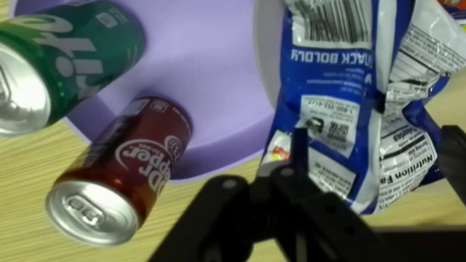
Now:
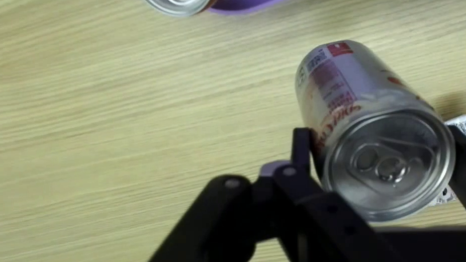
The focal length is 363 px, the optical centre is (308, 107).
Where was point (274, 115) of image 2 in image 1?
hidden
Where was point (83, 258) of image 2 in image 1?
out of view
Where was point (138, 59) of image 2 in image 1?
hidden
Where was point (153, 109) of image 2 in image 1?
hidden
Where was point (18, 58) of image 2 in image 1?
out of view
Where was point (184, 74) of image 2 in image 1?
hidden
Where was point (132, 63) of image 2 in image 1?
hidden
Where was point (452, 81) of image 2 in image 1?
[407, 211]
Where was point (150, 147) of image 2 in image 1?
out of view
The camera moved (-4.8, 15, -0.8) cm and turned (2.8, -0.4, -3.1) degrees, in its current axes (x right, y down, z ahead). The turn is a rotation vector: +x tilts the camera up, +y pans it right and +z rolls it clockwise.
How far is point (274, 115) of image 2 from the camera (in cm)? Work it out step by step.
Match in image 1: hidden, so can't triangulate
Depth by eye ≈ 38.2 cm
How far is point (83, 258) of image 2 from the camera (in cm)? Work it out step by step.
Match in image 1: out of view, so can't triangulate
Depth by eye ≈ 48.5 cm
